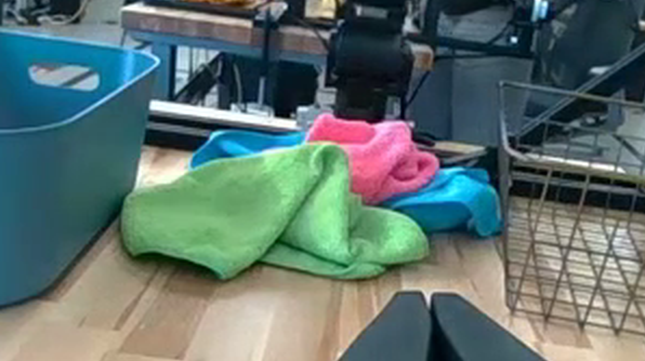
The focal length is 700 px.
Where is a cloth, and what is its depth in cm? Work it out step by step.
Location: (267, 208)
Edge pixels: (124, 210), (388, 210)
Span in the image = 388 - 124 = 264 px
True span ≈ 20.6 cm
Distance from the camera = focal length · true span / span in the image = 700 · 20.6 / 264 = 54.6 cm
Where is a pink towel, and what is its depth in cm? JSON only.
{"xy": [392, 167], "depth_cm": 62.7}
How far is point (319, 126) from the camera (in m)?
0.656
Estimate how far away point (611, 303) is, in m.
0.557
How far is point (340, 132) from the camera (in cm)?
65.5
